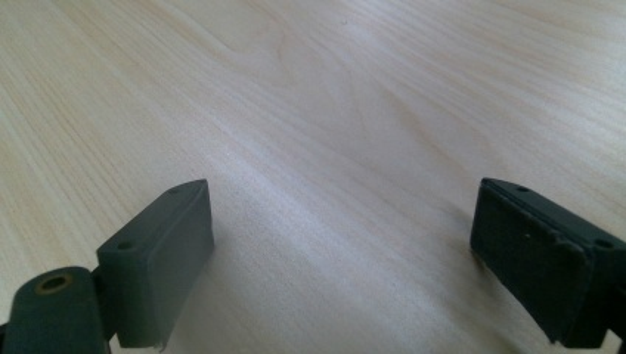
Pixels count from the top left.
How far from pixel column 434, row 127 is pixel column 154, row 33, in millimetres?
My estimate is 135 millimetres.
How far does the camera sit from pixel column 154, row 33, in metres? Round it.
The depth is 0.15 metres.
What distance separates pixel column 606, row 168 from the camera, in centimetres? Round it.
11 centimetres, roughly.
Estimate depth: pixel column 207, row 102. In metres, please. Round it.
0.13 metres from the camera.
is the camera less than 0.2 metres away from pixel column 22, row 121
yes
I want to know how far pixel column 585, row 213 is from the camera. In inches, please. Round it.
Roughly 4 inches.
